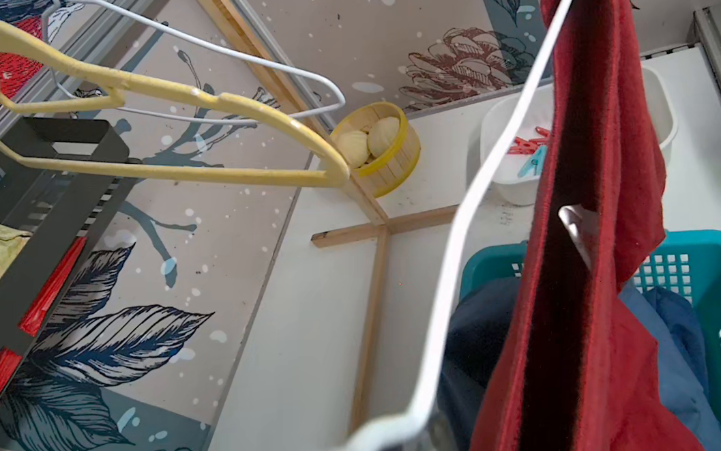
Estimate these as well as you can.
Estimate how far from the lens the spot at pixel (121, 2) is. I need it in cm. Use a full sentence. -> The estimated depth of the spot at pixel (121, 2) from the camera is 63.8 centimeters.
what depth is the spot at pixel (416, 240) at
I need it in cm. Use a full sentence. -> The estimated depth of the spot at pixel (416, 240) from the camera is 69.6 centimeters.
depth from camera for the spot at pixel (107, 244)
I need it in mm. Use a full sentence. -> Measured from the camera, the spot at pixel (107, 244) is 669 millimeters away.
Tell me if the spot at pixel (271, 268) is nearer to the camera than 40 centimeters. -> no
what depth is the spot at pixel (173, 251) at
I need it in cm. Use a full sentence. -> The depth of the spot at pixel (173, 251) is 74.5 centimeters.
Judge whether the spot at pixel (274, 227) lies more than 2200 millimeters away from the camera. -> no
